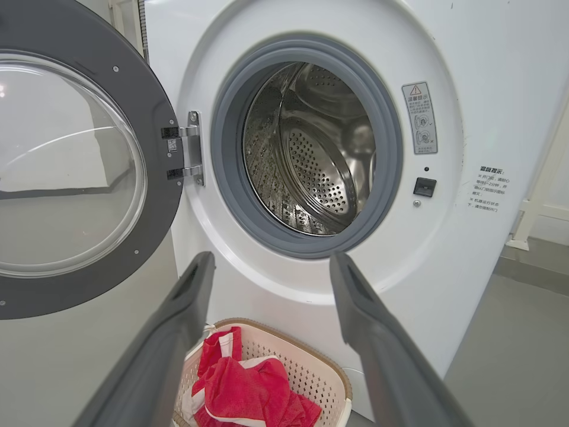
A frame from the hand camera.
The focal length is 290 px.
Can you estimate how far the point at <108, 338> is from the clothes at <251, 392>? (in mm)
Somewhere around 480 millimeters.
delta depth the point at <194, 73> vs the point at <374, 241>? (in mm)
Approximately 79 millimeters.
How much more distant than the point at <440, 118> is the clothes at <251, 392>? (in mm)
Something like 89 millimeters.
